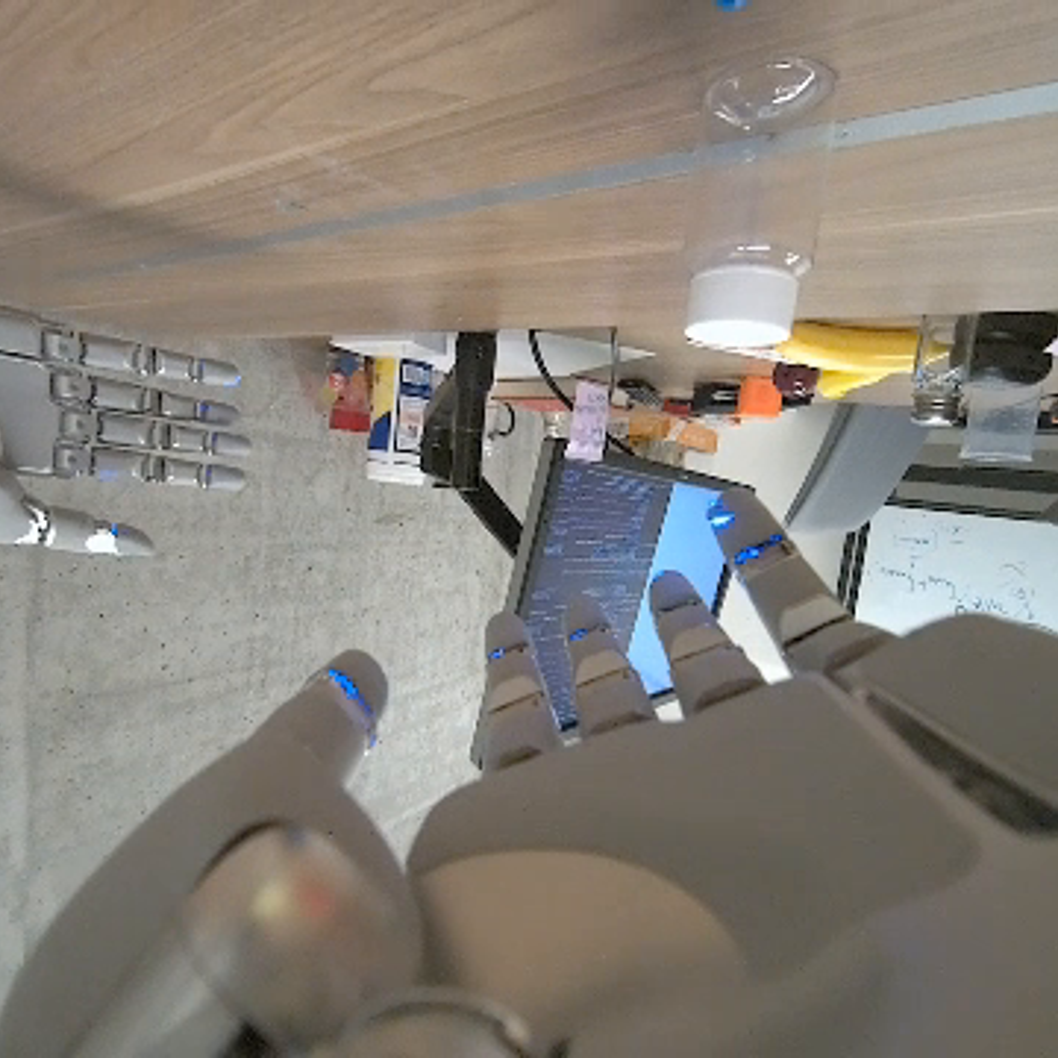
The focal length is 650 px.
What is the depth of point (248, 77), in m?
0.261
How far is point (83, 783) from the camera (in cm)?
99.9
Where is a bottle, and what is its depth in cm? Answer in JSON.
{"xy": [765, 116], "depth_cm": 23.1}
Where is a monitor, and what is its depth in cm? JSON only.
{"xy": [615, 509], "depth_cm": 81.5}
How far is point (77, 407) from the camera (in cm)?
39.7
